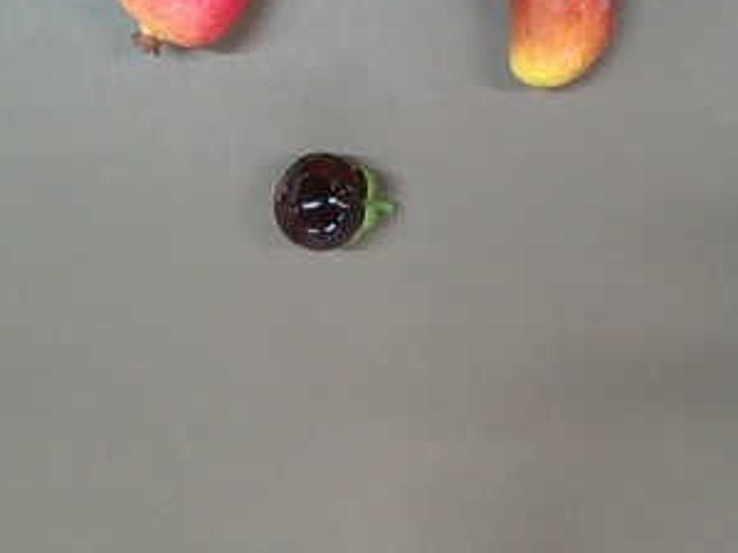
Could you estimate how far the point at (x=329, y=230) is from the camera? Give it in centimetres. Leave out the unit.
59.4
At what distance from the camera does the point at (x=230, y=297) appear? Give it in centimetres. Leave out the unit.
66.7
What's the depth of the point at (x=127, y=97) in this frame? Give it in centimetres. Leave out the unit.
64.9
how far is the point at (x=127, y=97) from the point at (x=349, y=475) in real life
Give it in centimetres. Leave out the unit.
29.9
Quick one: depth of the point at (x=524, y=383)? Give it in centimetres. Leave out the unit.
65.3
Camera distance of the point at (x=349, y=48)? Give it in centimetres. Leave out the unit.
62.2
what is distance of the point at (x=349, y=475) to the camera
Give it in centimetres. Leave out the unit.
68.3
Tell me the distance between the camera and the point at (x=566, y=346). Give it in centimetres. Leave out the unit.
64.4
